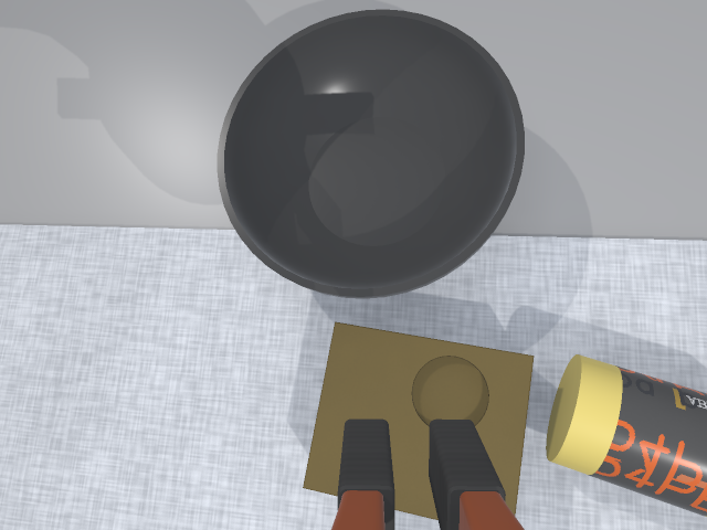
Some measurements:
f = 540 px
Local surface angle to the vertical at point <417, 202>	90 deg
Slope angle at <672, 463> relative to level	20 deg
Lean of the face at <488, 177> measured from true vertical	41 deg
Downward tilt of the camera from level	73 deg
